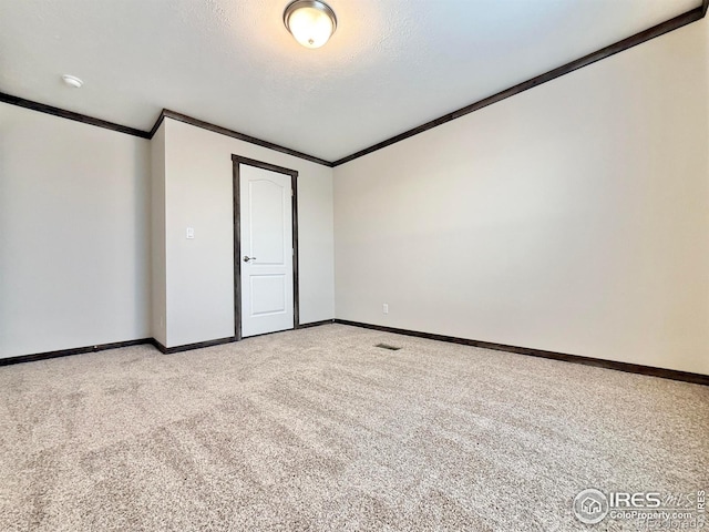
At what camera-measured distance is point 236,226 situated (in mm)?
3643

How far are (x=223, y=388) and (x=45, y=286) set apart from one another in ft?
7.75

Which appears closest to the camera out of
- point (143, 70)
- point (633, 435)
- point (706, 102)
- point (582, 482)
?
point (582, 482)

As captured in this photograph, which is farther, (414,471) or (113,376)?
(113,376)

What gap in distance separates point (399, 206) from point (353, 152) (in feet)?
3.89

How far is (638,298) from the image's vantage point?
2.26 m

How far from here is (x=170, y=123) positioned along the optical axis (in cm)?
316

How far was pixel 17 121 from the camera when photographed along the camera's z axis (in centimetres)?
287

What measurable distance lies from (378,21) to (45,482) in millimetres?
2957

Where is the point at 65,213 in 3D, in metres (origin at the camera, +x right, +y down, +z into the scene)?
(-2.91, -0.53, 3.08)

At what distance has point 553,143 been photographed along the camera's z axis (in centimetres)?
266

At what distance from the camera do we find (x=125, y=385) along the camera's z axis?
220 centimetres

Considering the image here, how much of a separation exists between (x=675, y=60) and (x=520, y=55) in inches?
39.3

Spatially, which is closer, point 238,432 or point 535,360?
point 238,432

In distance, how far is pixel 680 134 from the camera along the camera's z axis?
2.11 metres

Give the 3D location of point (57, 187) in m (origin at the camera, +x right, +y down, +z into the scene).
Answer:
(-2.96, -0.78, 3.04)

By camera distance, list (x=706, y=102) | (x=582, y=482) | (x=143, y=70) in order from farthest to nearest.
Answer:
(x=143, y=70) > (x=706, y=102) > (x=582, y=482)

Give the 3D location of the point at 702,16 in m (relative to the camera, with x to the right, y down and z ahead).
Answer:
(2.32, -1.66, 2.03)

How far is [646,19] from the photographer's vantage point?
2127 millimetres

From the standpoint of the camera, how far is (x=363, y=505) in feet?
3.37

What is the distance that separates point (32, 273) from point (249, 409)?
2.82 m

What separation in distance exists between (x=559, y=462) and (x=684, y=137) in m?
2.36

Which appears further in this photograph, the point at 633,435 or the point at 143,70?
the point at 143,70
